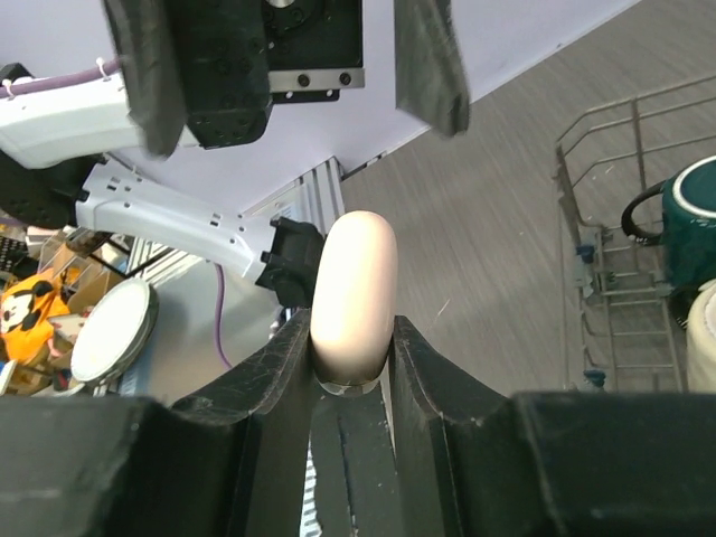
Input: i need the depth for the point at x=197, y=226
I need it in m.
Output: I'd say 0.458 metres.
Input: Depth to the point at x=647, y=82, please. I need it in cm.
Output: Roughly 52.2 centimetres.
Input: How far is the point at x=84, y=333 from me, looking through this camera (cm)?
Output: About 85.1 centimetres.
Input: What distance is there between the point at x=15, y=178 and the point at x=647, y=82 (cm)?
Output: Roughly 67.7 centimetres in a straight line.
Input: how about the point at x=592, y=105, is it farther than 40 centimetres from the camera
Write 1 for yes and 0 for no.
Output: 1
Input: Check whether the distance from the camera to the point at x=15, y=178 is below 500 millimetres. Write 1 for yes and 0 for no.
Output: 1
